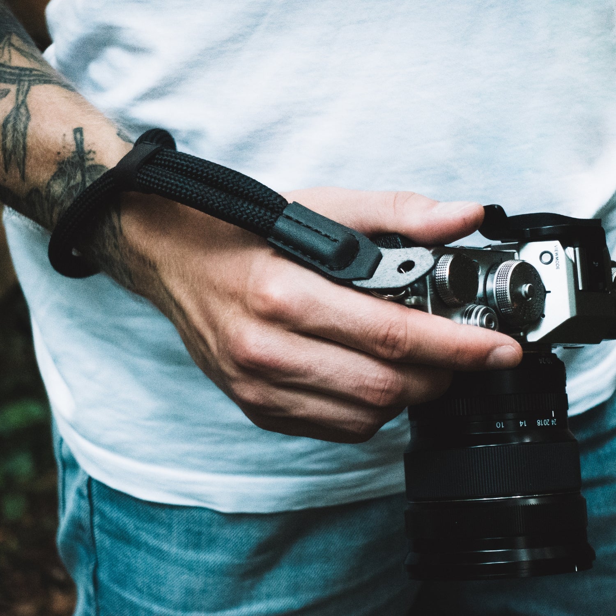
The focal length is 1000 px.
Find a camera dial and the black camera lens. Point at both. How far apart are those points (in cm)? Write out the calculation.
Camera dial: at (516, 293), depth ≈ 35.0 cm
Black camera lens: at (495, 478), depth ≈ 36.3 cm
Difference in the image plane ≈ 6.7 cm
Depth difference = 36.3 - 35.0 = 1.3 cm
Distance = sqrt(difference in the image plane^2 + depth difference^2) = sqrt(6.7^2 + 1.3^2) = 6.8 cm
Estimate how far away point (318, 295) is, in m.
0.331
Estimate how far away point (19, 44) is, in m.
0.429
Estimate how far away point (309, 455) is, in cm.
43.8
